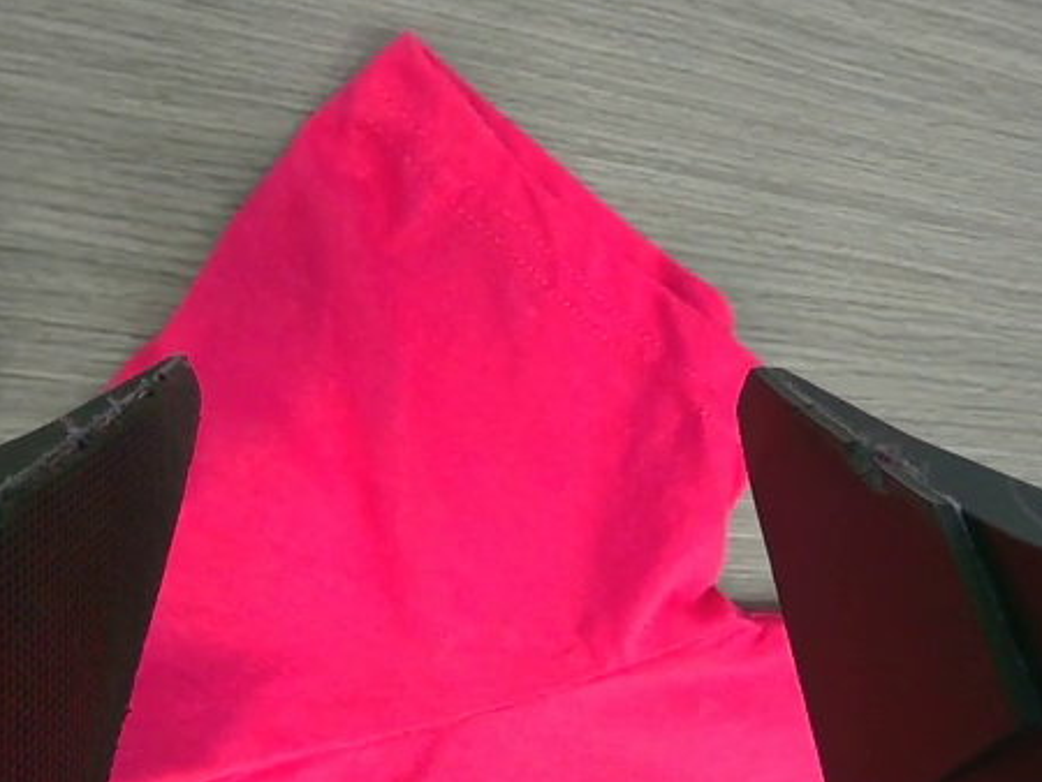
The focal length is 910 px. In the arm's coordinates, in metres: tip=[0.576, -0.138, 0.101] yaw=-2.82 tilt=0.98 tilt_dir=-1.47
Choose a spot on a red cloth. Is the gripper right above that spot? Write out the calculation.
Red cloth: at (441, 609)
Where the gripper would land: (379, 368)
Gap right in the image ≈ 0.017 m
Gap up in the image ≈ -0.059 m
Image right, in the arm's axes = (cos(yaw), sin(yaw)) = (cos(-2.82), sin(-2.82)) = (-0.949, -0.316)
Image up, in the arm's axes = (-sin(yaw), cos(yaw)) = (0.316, -0.949)
Move = gap right * image right + gap up * image up = 0.017 * (-0.949, -0.316) + (-0.059) * (0.316, -0.949) = (-0.035, 0.051) m
New position = tip + move = (0.576, -0.138) + (-0.035, 0.051) = (0.541, -0.087) m
Length of the move = sqrt((-0.035)^2 + 0.051^2) = 0.062 m
Lined up (within 0.02 m)? 0.062 >= 0.02, so no
